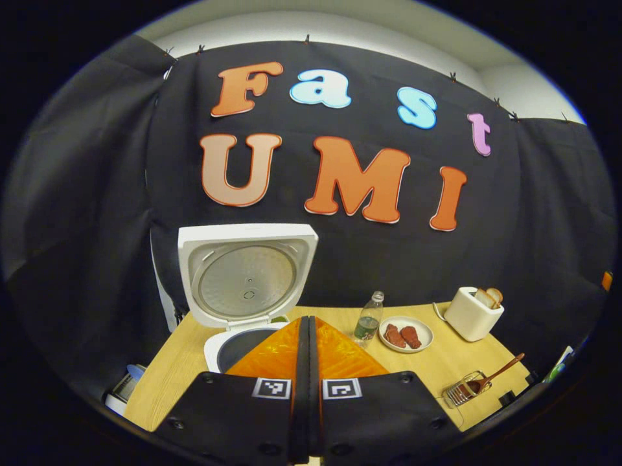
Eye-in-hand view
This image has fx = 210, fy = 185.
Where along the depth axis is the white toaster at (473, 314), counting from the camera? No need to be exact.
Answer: About 0.46 metres
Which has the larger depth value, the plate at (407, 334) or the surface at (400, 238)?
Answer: The surface at (400, 238)
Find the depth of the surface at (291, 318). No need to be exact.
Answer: About 0.64 metres
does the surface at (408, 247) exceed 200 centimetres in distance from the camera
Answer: Nope
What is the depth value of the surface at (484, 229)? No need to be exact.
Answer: About 0.71 metres
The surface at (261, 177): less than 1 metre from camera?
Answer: Yep
